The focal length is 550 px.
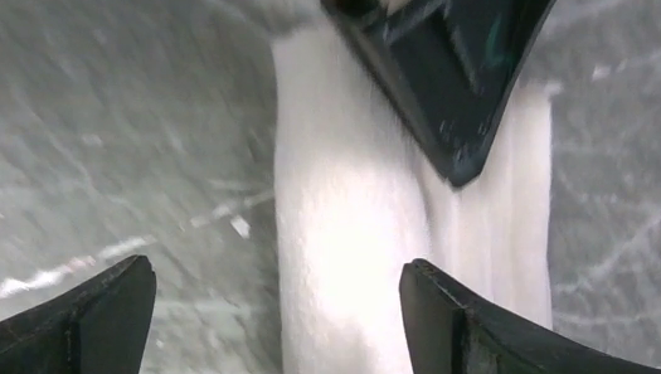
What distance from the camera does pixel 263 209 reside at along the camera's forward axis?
24.3 cm

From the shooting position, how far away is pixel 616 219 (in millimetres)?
281

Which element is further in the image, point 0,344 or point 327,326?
point 327,326

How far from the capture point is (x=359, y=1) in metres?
0.165

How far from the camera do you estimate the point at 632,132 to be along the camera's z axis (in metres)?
0.290

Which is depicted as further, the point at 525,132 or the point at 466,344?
the point at 525,132

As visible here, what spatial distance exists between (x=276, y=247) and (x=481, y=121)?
10.2cm

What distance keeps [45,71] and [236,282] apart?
12.4cm

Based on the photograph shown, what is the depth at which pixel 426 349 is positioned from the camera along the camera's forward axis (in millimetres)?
120

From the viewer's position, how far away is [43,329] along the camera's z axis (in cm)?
8.9

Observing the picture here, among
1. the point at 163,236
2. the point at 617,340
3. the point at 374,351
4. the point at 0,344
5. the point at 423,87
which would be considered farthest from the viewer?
the point at 617,340

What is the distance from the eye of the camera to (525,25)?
0.183 metres

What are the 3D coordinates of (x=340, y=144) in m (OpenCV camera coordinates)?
(0.003, -0.016, 0.211)

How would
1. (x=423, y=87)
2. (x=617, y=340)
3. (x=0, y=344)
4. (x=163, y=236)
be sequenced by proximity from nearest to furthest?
1. (x=0, y=344)
2. (x=423, y=87)
3. (x=163, y=236)
4. (x=617, y=340)

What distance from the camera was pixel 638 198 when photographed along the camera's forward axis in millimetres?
285

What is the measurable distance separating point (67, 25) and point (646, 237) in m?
0.295

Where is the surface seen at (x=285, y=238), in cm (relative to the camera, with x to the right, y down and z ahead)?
(-1.8, 2.0, 21.4)

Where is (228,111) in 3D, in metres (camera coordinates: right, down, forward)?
(-0.047, -0.034, 0.246)

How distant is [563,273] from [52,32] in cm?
26.2

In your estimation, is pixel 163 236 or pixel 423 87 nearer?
pixel 423 87

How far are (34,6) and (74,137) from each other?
6.2 cm

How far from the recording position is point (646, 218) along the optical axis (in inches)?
11.19

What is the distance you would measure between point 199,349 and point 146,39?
0.456ft
